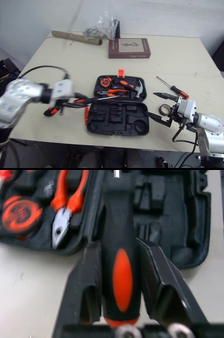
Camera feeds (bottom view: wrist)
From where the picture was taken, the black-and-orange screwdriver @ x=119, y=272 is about three inches away.
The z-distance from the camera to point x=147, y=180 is eight inches.
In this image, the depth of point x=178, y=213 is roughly eight inches.
